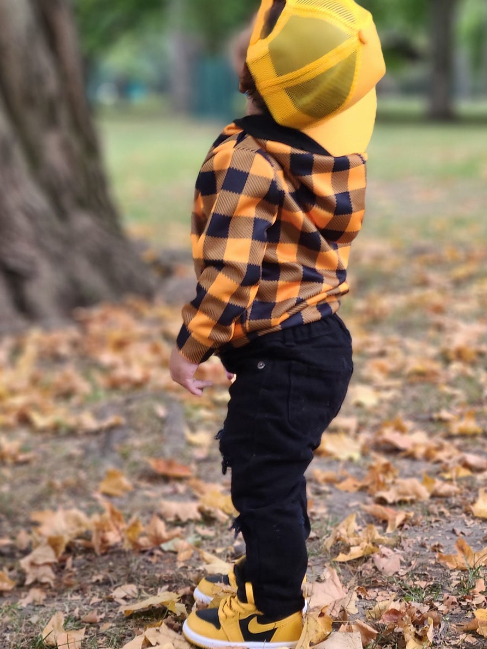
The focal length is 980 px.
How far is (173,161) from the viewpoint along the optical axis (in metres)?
18.1

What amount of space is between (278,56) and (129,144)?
20.9 m

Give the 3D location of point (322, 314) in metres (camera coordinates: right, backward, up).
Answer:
(0.20, -2.48, 0.03)

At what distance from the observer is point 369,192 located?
12419mm

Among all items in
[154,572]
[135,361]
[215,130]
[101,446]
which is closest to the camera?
[154,572]

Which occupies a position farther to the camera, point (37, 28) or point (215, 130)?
point (215, 130)

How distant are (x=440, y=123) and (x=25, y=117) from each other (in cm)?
1942

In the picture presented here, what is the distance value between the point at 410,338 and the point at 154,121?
28346mm

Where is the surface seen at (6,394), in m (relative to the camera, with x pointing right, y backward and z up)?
(-1.23, -5.16, -0.37)

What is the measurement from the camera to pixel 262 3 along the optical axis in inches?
97.7

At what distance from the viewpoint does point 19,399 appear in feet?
16.7

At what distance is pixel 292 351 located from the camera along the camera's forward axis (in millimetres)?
2439

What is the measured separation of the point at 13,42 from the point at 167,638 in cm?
482

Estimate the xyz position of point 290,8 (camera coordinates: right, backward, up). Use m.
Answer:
(0.11, -2.31, 0.74)

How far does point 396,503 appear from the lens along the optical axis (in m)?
3.44

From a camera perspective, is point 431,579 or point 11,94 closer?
point 431,579

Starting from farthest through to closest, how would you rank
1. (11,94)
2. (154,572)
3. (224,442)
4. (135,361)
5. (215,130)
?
(215,130) > (11,94) > (135,361) > (154,572) > (224,442)

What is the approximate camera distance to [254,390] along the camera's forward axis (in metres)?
2.46

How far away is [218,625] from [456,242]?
20.7ft

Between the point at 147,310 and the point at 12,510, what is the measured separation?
272 cm

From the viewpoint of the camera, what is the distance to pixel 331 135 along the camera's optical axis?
2427 mm

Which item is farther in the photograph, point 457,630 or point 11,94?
point 11,94

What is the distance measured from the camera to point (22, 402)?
506 cm
